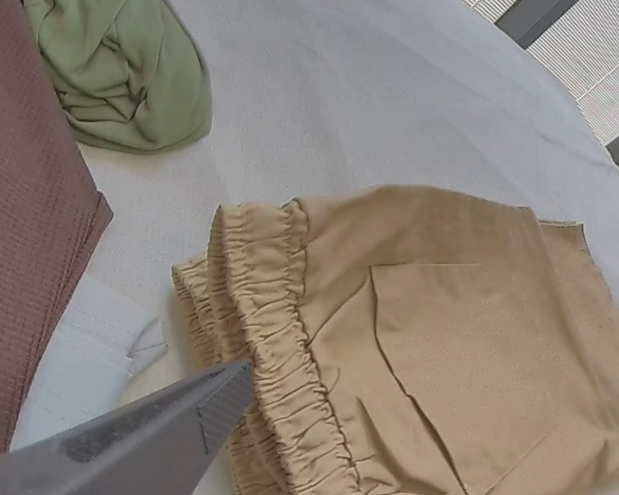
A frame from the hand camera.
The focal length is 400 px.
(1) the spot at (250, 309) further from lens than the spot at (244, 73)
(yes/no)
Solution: no
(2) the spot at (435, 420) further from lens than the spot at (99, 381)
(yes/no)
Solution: yes
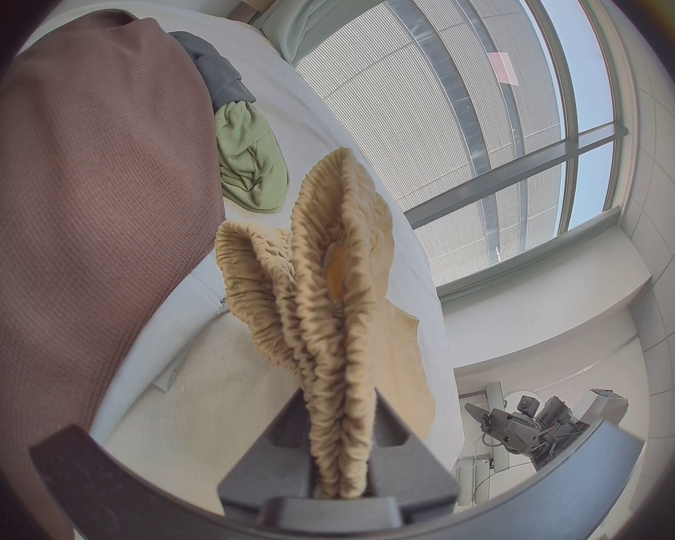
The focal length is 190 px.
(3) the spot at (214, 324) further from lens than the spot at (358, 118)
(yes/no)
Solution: no
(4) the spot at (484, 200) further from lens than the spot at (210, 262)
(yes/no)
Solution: yes
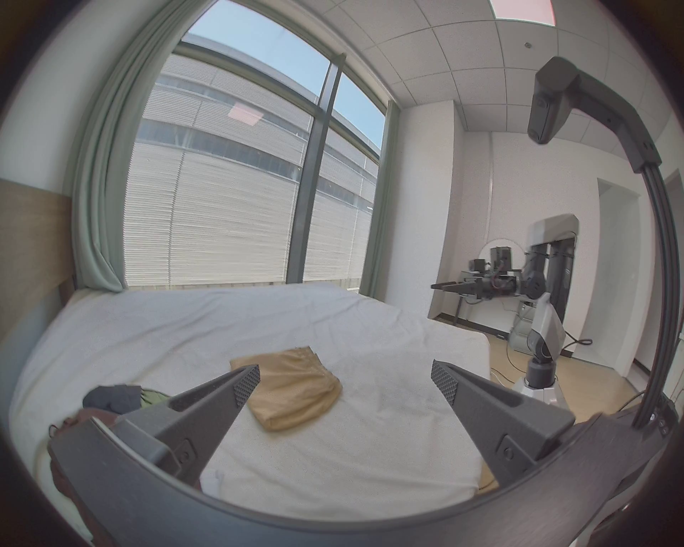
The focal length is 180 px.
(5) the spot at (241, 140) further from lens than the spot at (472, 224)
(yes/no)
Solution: no
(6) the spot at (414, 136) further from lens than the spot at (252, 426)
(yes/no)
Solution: yes
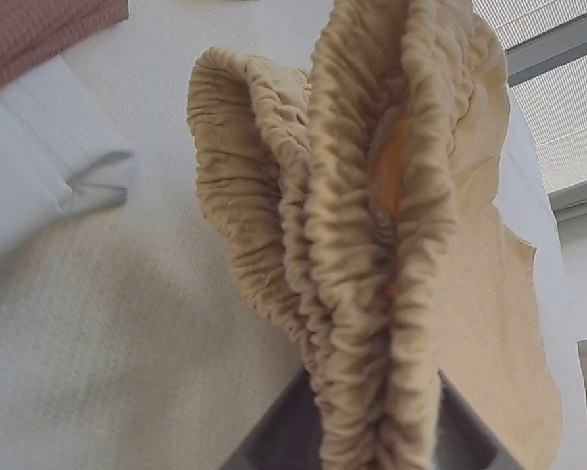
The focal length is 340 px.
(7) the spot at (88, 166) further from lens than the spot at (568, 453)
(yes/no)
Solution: no
